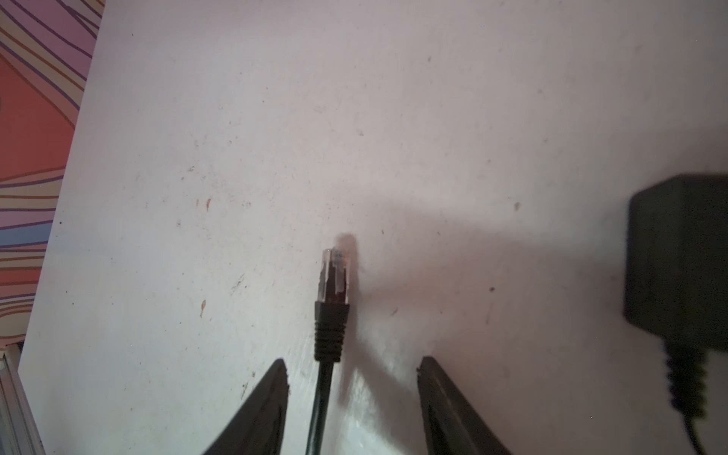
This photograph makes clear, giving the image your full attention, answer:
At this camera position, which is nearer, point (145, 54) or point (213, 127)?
point (213, 127)

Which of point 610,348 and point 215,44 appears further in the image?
point 215,44

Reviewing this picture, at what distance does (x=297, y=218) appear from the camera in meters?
0.14

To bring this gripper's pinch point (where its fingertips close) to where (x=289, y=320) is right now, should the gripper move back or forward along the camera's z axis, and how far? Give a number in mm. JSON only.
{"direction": "forward", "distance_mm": 36}

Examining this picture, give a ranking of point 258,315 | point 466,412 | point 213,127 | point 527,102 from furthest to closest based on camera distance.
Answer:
point 213,127 → point 258,315 → point 527,102 → point 466,412

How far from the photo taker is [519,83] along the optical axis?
92 mm

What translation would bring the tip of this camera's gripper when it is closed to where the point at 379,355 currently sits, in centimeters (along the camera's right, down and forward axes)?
(1.3, 0.0, 1.2)

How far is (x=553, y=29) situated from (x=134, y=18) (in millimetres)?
376

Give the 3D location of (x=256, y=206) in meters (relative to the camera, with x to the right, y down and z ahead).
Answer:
(-0.056, -0.011, 0.151)

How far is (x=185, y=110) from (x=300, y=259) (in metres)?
0.16

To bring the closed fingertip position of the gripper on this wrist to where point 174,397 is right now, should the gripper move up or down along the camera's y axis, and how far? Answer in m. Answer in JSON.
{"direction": "down", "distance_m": 0.056}

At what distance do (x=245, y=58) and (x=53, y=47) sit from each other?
0.37 m

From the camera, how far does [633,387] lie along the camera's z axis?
0.07 m

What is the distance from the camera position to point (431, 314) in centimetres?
9.9

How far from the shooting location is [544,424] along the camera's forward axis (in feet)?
0.26

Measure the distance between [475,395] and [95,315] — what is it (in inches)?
12.64

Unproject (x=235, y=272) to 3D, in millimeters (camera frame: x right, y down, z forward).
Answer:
(-69, 26, 153)

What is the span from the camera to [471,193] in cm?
9.6

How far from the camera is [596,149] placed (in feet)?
0.26

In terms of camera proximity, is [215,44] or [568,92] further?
[215,44]

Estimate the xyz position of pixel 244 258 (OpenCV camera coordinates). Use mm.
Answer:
(-63, 18, 151)

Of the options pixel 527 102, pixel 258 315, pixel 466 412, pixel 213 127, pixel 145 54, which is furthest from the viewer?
pixel 145 54

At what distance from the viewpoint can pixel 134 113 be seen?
9.62 inches

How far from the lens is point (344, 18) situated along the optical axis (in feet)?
0.44

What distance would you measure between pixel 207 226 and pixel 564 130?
0.625ft

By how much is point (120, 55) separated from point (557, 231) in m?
0.41

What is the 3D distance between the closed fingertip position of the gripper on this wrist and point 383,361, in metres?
0.02
